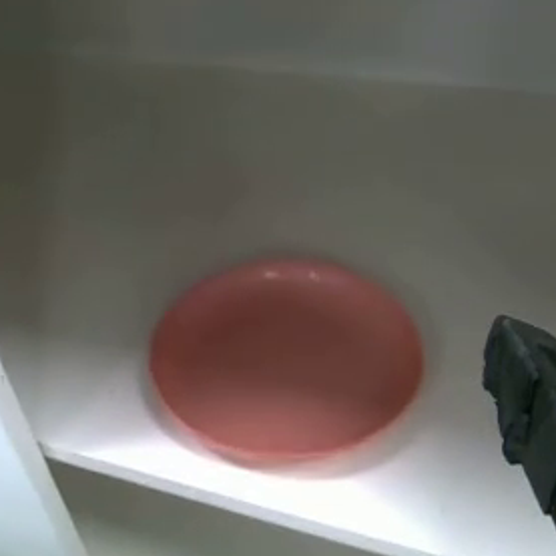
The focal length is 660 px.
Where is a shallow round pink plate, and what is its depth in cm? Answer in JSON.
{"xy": [288, 354], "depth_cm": 39.9}
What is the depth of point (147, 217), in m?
0.494
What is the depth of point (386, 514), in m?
0.330
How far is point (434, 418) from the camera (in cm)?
36.0
